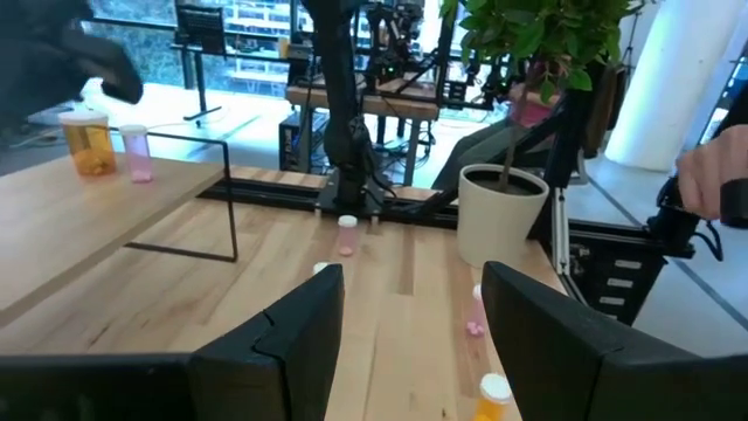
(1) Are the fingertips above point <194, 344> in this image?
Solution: yes
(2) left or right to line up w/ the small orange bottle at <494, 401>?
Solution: right
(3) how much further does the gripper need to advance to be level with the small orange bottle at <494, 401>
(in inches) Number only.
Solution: 5.9
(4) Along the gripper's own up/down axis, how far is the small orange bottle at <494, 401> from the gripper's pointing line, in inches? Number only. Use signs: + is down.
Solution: 8.0
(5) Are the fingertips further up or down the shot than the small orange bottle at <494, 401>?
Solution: up
